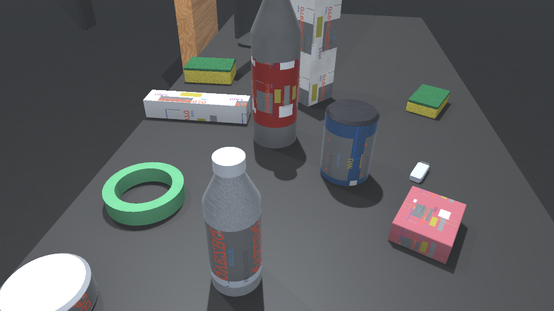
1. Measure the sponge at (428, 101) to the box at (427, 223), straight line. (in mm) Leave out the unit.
354
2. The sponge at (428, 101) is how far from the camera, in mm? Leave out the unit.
744
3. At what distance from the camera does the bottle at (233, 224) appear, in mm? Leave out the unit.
352
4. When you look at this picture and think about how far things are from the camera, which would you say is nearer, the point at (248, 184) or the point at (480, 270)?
point at (248, 184)
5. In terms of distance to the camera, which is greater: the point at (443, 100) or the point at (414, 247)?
point at (443, 100)
